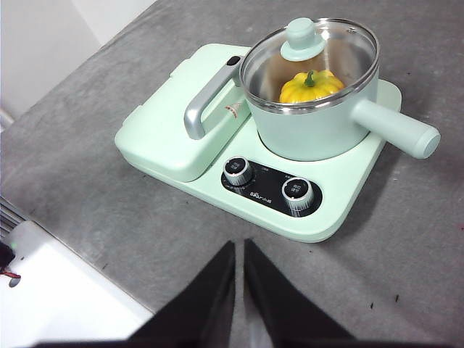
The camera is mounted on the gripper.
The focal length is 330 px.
Where is the lid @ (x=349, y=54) located with respect to the camera? Answer as x, y, z in cm, with axes x right, y down, z forward.
12.4, -13.3, 36.8
What is the camera-relative position of the chrome handle, in cm, with the axes x right, y down, z forward?
-1.1, -13.7, 44.3
